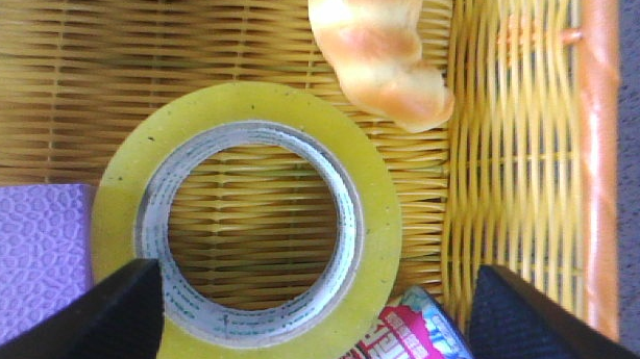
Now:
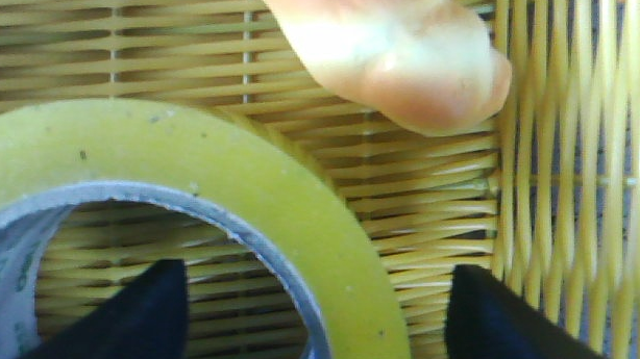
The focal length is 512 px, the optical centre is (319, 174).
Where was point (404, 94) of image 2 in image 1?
[400, 102]
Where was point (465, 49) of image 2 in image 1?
[431, 83]
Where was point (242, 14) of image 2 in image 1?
[307, 62]
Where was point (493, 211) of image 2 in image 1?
[445, 185]
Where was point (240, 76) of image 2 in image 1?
hidden
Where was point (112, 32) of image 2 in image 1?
[235, 65]
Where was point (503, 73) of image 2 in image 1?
[450, 98]
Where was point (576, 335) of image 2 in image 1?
[490, 249]
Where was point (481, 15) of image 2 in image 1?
[439, 74]
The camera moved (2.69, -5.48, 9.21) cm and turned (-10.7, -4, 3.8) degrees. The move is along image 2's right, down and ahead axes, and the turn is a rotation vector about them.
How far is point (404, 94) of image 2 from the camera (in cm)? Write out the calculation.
Same point in image 1: (400, 102)
Lens distortion: small
With the camera's turn undone = (400, 102) rotated by (10.7, 4, -3.8) degrees = (433, -8)
Disparity in y = -8 - 94 = -102 px
Pixels from centre = -8 - 174 = -182 px
Depth = (focal length * move down - pixels from centre * move ahead) / disparity = (512 * (-5.48) - (-182) * 9.21) / (-102) = (-2805.76 - (-1676.22)) / (-102) = -1129.54 / (-102) = 11.1 cm
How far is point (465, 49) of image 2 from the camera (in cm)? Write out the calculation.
Same point in image 1: (431, 83)
Lens distortion: small
With the camera's turn undone = (431, 83) rotated by (10.7, 4, -3.8) degrees = (466, -32)
Disparity in y = -32 - 49 = -81 px
Pixels from centre = -32 - 174 = -206 px
Depth = (focal length * move down - pixels from centre * move ahead) / disparity = (512 * (-5.48) - (-206) * 9.21) / (-81) = (-2805.76 - (-1897.26)) / (-81) = -908.5 / (-81) = 11.2 cm
